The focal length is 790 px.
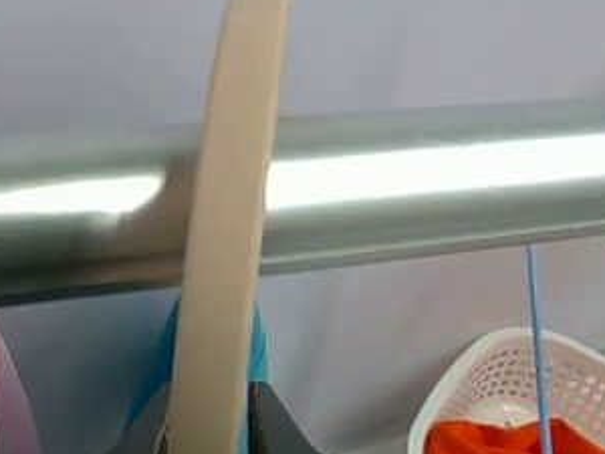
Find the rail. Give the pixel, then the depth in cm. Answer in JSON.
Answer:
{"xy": [476, 190], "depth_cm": 11.8}

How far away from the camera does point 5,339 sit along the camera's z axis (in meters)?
0.41

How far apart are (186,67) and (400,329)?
0.33 m

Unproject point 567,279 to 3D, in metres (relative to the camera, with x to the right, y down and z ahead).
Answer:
(0.226, 0.046, 0.700)

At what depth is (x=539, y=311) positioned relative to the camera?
69.6 cm

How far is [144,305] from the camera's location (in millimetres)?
455

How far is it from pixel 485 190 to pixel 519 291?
1.904ft

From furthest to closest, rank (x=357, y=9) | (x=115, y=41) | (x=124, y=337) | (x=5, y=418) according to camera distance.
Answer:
(x=124, y=337) → (x=357, y=9) → (x=115, y=41) → (x=5, y=418)

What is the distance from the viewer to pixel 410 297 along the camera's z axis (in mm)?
594

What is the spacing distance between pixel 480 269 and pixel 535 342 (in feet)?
0.27

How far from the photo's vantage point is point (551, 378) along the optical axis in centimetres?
72.7

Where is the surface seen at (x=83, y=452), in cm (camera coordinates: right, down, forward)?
(-15.0, 15.5, 51.8)

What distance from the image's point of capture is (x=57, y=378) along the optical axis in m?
0.46

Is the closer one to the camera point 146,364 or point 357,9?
point 357,9

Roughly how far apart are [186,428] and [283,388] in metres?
0.53

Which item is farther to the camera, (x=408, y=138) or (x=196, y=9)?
(x=196, y=9)

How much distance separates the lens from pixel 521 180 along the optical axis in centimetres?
12.0

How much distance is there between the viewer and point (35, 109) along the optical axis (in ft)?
1.11
